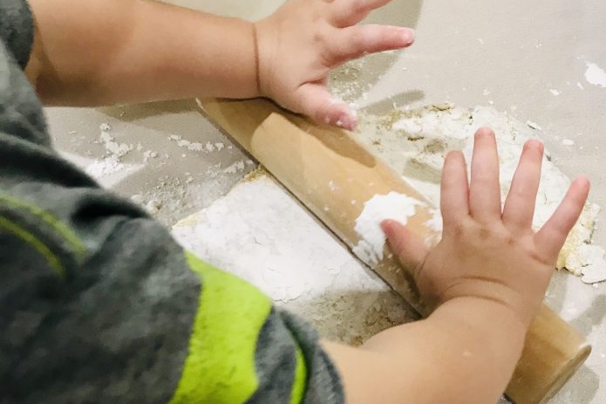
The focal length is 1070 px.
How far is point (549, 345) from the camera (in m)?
0.471
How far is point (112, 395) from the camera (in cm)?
32.9
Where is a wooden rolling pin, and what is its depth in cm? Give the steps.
Location: (345, 199)
Edges: (201, 102), (568, 380)
Size in the image = √((568 − 201)² + (380 − 102)²) = 460 px
Real size ≈ 22.0 cm
Depth = focal length × real size ÷ size in the image = 1070 × 22.0 ÷ 460 = 51.2 cm
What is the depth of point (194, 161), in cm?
57.3
